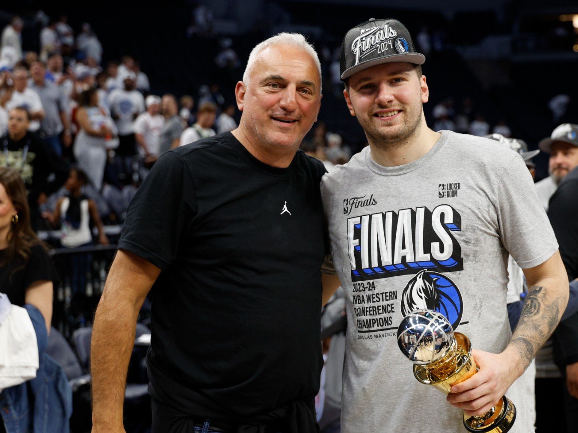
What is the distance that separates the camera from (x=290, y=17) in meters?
24.5

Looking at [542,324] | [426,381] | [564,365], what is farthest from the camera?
[564,365]

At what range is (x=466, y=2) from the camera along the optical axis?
28.0 metres

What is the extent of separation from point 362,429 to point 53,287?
2.01 meters

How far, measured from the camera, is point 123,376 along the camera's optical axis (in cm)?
196

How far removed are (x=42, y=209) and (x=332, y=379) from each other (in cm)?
481

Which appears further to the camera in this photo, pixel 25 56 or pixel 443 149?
pixel 25 56

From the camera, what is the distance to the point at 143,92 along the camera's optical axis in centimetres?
1438

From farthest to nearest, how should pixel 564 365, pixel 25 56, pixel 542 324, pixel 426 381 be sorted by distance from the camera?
pixel 25 56 > pixel 564 365 > pixel 542 324 > pixel 426 381

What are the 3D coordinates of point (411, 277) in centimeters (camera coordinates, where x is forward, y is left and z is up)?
(197, -34, -17)

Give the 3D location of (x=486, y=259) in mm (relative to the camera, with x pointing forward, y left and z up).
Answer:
(1966, -552, -121)

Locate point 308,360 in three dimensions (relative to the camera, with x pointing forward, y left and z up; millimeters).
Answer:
(2052, -57, -417)

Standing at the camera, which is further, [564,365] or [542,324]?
[564,365]

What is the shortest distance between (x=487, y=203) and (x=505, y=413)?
0.57 meters

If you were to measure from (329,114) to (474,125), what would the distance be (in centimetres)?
420

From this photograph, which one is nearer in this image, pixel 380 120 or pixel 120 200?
pixel 380 120

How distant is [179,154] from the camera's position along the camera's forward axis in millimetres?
2060

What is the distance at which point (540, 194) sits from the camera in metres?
4.60

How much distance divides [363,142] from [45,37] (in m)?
7.96

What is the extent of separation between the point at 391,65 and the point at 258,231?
0.61 meters

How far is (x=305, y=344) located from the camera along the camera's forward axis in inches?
80.5

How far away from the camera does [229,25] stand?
75.2 ft

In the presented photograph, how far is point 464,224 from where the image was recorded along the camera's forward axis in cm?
196
